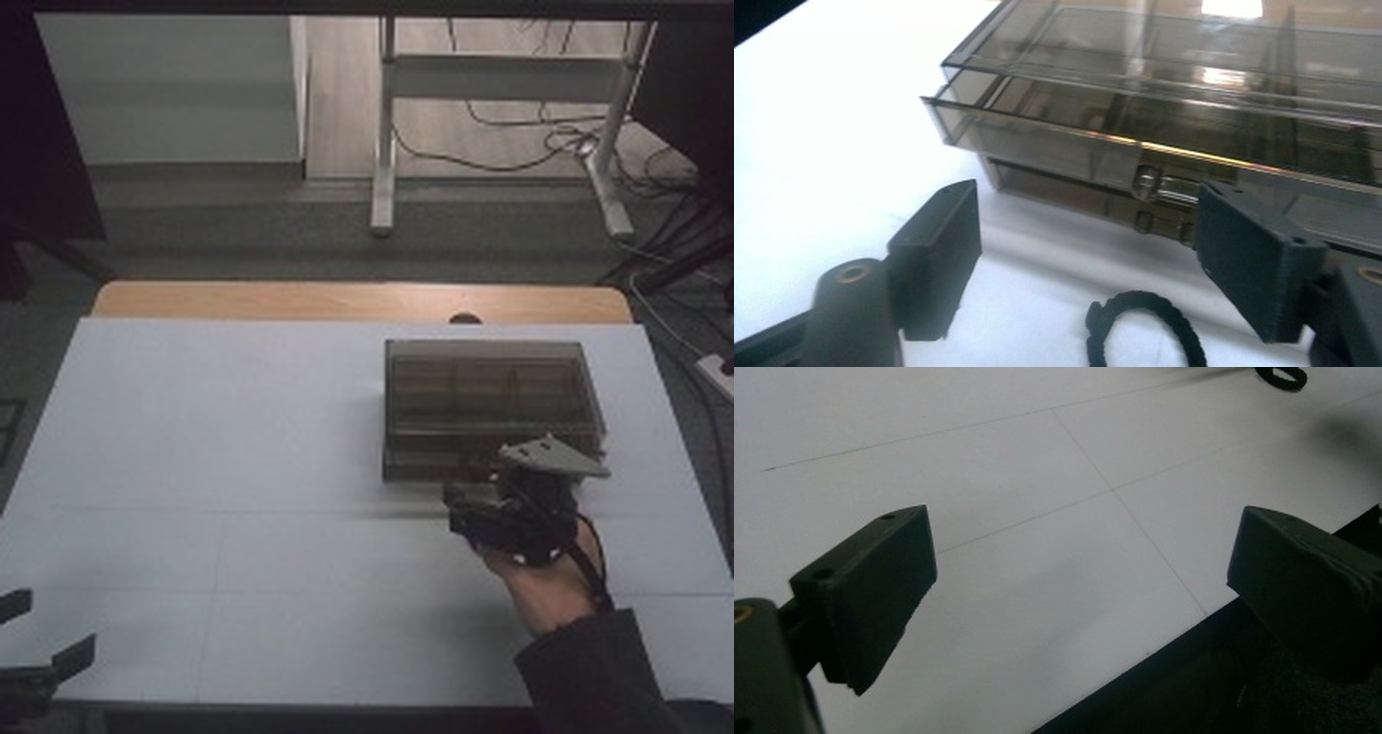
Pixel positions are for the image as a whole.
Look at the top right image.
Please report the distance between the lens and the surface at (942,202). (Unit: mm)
Approximately 85 mm
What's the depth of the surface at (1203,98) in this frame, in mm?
Approximately 123 mm
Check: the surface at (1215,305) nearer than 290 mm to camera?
Yep
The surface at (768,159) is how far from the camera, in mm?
Approximately 281 mm
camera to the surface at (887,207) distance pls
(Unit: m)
Approximately 0.238 m
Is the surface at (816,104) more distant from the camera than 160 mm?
Yep
